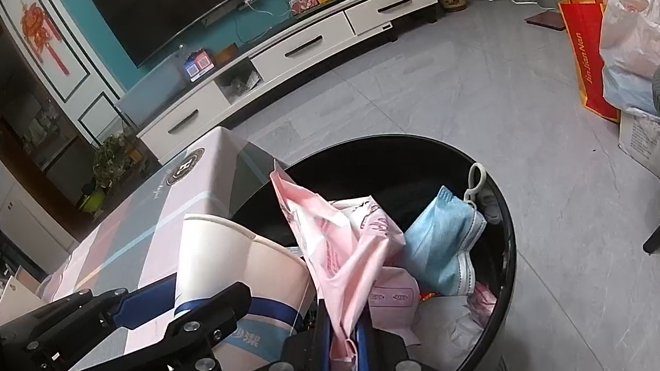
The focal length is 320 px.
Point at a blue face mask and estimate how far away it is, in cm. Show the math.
Pixel: (448, 227)
Edges: (433, 291), (452, 192)
Size in pixels = √((452 - 433)² + (291 - 192)²) = 101 px
Physical size ≈ 6.7 cm
Depth = focal length · physical size / size in pixels = 320 · 6.7 / 101 = 21.2 cm
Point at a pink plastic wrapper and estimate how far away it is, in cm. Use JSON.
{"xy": [345, 278], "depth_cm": 11.5}
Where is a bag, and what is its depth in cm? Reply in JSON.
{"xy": [582, 28], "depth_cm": 52.7}
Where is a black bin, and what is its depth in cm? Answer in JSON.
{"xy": [402, 169], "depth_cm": 24.3}
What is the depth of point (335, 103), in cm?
139.0
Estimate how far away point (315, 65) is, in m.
1.71
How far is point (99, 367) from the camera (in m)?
0.07
